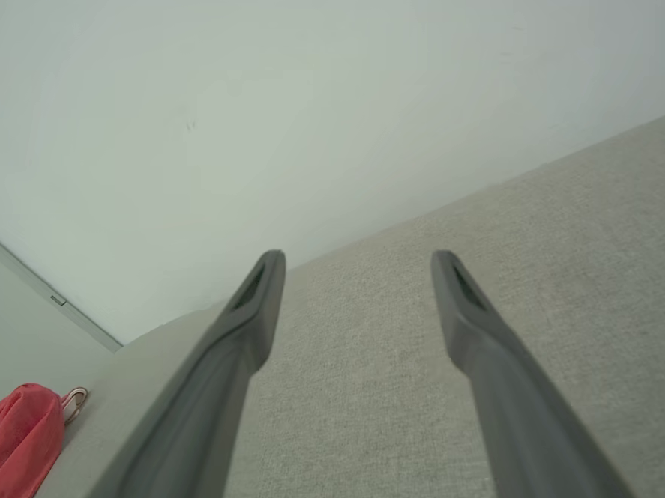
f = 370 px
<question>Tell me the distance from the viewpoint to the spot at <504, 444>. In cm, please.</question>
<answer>6.3 cm.</answer>
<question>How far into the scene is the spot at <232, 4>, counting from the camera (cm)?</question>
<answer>52.4 cm.</answer>
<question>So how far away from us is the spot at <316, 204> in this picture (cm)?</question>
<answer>67.8 cm.</answer>
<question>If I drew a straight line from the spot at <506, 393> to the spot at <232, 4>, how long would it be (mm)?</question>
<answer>622 mm.</answer>
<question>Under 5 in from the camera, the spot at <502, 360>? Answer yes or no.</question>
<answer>Yes.</answer>
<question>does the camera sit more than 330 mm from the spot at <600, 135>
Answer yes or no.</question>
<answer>Yes.</answer>
